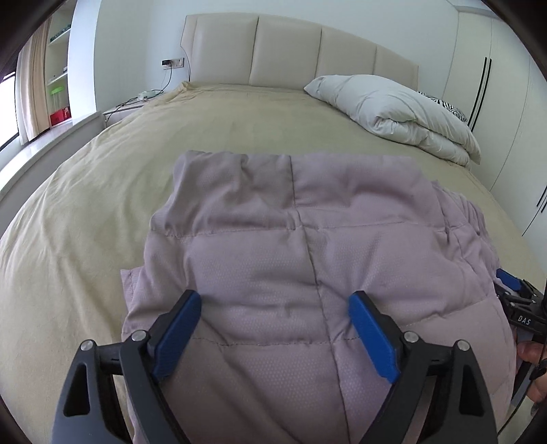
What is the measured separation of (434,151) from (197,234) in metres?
1.049

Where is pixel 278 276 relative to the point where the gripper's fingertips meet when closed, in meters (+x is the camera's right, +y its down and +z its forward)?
(0.004, -0.010, -0.006)

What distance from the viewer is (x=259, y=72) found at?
1.211 meters

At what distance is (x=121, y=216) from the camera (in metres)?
0.215

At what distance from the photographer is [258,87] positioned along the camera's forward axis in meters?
1.231

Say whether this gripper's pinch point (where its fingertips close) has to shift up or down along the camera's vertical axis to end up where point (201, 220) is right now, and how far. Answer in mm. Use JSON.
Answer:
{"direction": "up", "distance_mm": 46}

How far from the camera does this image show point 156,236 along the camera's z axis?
0.135 metres

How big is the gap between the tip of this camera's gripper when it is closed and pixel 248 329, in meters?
0.031

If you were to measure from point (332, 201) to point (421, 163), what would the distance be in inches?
25.85

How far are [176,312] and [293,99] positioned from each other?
1.240 m

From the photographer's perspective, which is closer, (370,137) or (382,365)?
(382,365)

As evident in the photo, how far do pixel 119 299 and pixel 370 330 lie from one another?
0.628 feet

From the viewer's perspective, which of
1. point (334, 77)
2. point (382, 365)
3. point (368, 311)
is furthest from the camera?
point (334, 77)

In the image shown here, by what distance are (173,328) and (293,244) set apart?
0.089 meters

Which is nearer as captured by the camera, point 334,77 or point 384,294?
point 384,294

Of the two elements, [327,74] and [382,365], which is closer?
[382,365]

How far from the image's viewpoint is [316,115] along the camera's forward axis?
754mm

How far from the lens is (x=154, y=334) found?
0.067m

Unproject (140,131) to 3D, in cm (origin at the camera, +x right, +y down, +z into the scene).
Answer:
(-36.3, -28.7, 44.2)

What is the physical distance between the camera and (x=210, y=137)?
42.6 cm

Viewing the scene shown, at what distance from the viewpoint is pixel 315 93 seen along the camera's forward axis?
114.1 cm

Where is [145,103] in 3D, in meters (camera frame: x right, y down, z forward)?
(-0.934, -0.975, 1.110)

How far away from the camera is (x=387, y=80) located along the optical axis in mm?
691

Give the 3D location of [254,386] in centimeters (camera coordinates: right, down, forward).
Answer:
(-0.9, 7.9, 9.0)

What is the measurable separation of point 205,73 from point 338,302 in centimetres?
177.8

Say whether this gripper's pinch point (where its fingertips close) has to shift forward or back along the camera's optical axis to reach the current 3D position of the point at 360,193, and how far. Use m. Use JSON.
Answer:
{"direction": "forward", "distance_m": 0.031}

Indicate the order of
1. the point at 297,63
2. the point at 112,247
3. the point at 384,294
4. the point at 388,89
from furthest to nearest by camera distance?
the point at 297,63 → the point at 388,89 → the point at 112,247 → the point at 384,294
